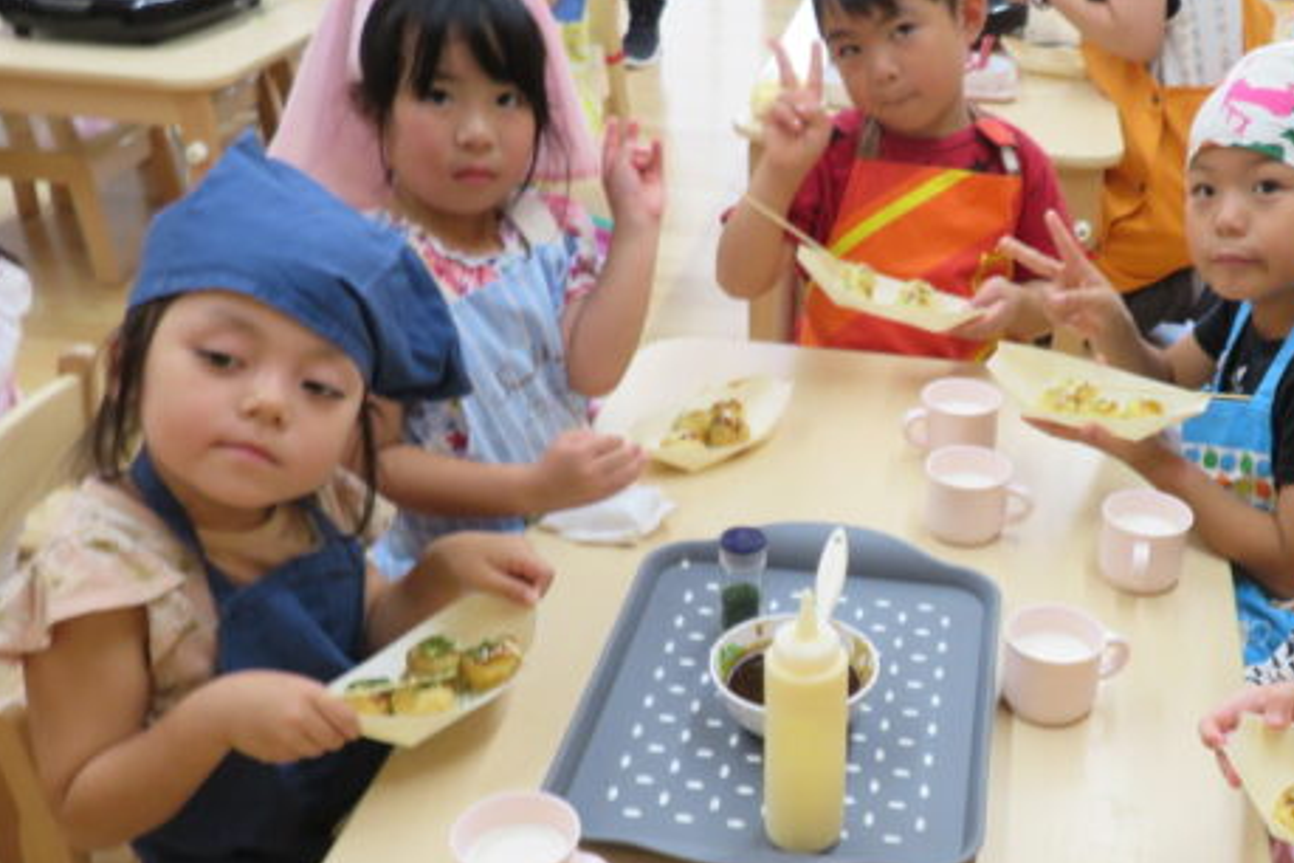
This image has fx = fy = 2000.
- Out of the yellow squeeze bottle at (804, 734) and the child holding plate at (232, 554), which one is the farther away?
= child holding plate
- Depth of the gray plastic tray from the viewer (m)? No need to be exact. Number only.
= 1.4
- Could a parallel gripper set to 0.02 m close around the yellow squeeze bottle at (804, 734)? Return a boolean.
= false
